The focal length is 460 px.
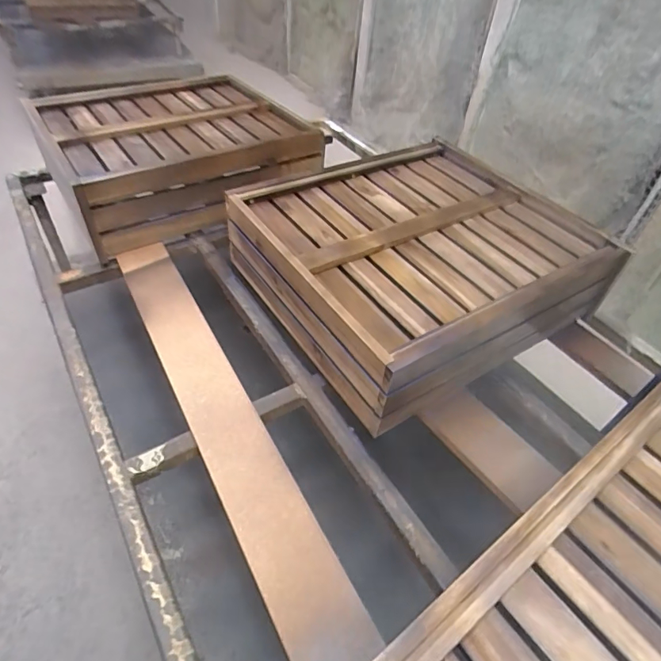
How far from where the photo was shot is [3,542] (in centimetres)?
134.2

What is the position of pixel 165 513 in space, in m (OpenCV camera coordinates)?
(-0.353, 0.391, 0.985)

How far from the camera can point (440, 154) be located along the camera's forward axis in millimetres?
1160

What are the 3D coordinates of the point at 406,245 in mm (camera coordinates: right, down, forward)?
(143, -160, 863)

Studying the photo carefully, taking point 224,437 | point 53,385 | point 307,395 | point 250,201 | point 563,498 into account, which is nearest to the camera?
point 563,498

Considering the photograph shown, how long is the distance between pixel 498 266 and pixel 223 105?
1007 millimetres

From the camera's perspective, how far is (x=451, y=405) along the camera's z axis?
759 millimetres

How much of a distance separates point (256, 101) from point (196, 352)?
0.86m

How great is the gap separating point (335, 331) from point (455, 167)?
0.62 m

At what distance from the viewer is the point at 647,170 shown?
1930 millimetres

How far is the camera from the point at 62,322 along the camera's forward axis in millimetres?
895

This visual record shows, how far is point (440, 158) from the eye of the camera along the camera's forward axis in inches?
44.95

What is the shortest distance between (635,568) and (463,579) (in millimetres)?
190

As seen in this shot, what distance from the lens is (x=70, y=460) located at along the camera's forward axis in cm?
152.2

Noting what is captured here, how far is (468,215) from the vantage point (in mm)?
942

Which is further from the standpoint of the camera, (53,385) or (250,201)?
(53,385)

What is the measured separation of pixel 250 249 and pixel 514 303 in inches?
19.64

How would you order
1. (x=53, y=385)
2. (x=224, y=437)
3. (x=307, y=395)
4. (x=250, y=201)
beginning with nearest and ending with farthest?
(x=224, y=437)
(x=307, y=395)
(x=250, y=201)
(x=53, y=385)

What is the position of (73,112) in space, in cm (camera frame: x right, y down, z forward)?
(-70.1, -59.5, 125.5)

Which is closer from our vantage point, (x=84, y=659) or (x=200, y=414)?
(x=200, y=414)

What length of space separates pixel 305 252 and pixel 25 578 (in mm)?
1250

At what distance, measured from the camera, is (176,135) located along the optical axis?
1166mm

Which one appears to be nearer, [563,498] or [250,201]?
[563,498]
